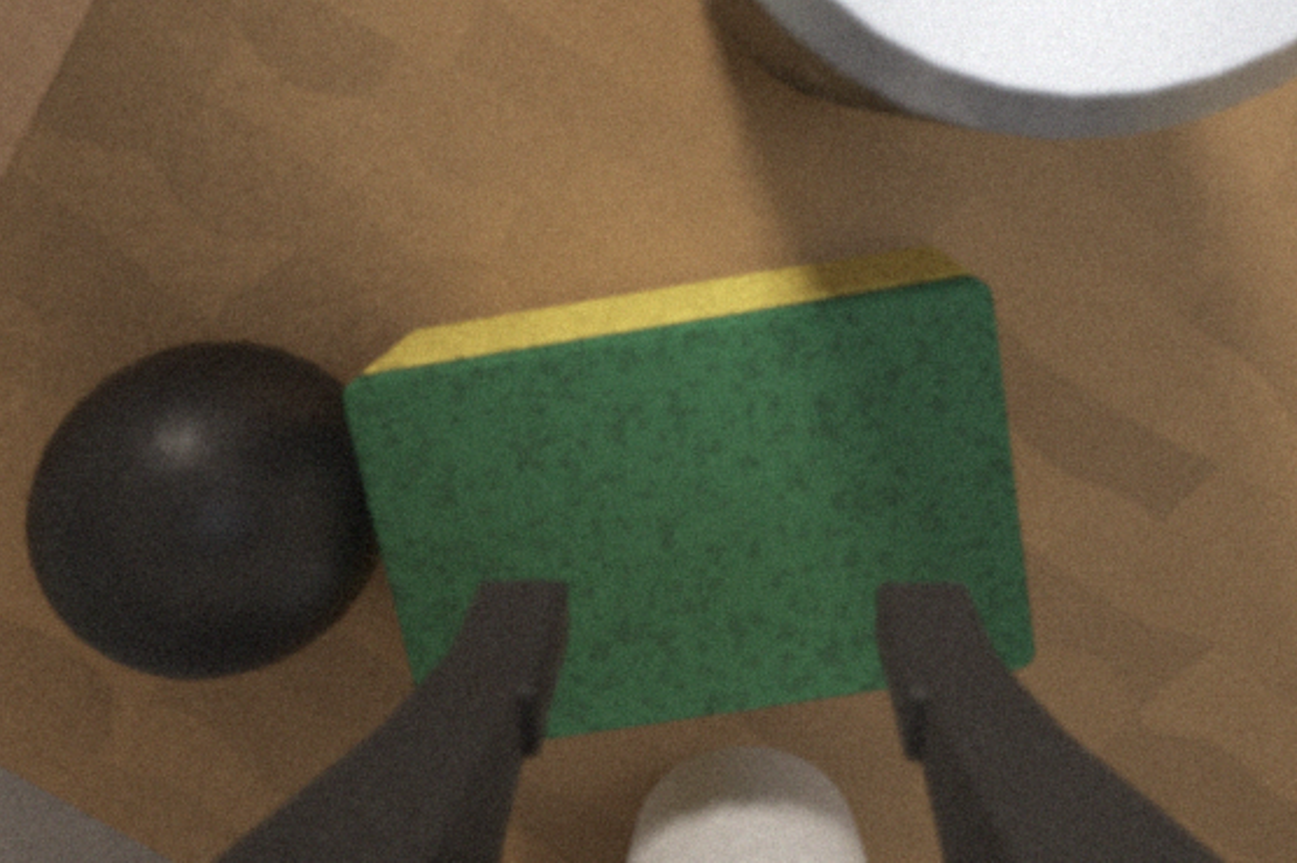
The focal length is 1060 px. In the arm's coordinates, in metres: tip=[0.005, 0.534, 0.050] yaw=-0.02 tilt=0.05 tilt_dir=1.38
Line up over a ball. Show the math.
Ball: pixel (204, 511)
Spot straight below the gripper: (719, 435)
Error right in the picture ~ -0.076 m
Error up in the picture ~ -0.007 m
Picture right, in the arm's axes = (cos(yaw), sin(yaw)) = (cos(-0.02), sin(-0.02)) = (1.000, -0.020)
Picture up, in the arm's axes = (-sin(yaw), cos(yaw)) = (0.020, 1.000)
Move = error right * picture right + error up * picture up = -0.076 * (1.000, -0.020) + (-0.007) * (0.020, 1.000) = (-0.076, -0.005) m
Goal = tip + move = (0.005, 0.534) + (-0.076, -0.005) = (-0.071, 0.529) m
Distance to move = sqrt((-0.076)**2 + (-0.005)**2) = 0.076 m
Lined up to begin with (within 0.02 m)? 0.076 >= 0.02, so no
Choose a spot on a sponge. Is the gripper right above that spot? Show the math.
Sponge: pixel (703, 479)
Spot straight below the gripper: (719, 435)
Error right in the picture ~ -0.003 m
Error up in the picture ~ -0.007 m
Picture right, in the arm's axes = (cos(yaw), sin(yaw)) = (cos(-0.02), sin(-0.02)) = (1.000, -0.020)
Picture up, in the arm's axes = (-sin(yaw), cos(yaw)) = (0.020, 1.000)
Move = error right * picture right + error up * picture up = -0.003 * (1.000, -0.020) + (-0.007) * (0.020, 1.000) = (-0.003, -0.007) m
Goal = tip + move = (0.005, 0.534) + (-0.003, -0.007) = (0.002, 0.527) m
Distance to move = sqrt((-0.003)**2 + (-0.007)**2) = 0.008 m
Lined up (within 0.02 m)? 0.008 < 0.02, so yes
